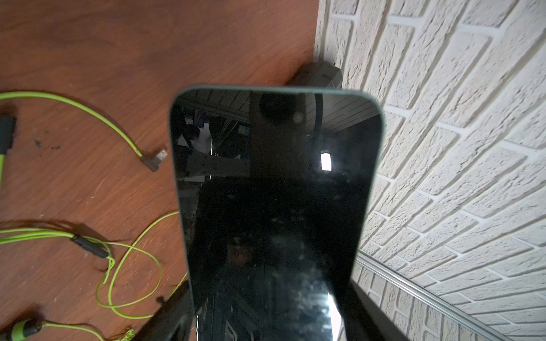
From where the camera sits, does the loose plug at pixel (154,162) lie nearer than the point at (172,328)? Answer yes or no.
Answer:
no
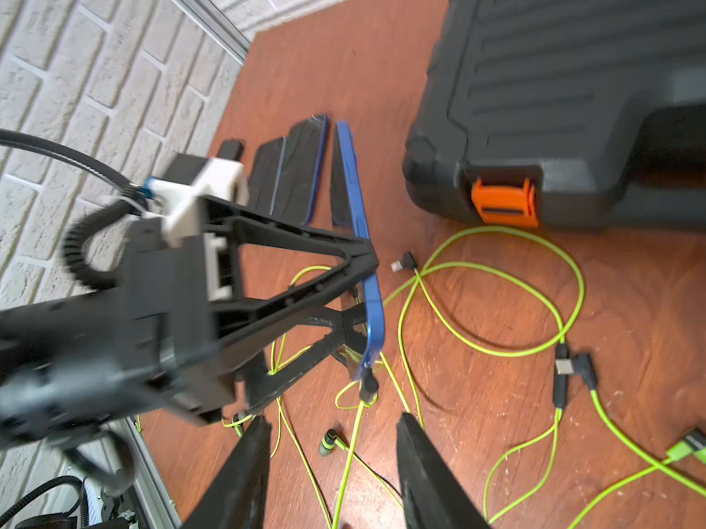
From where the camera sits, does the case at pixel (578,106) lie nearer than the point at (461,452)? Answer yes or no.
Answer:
yes
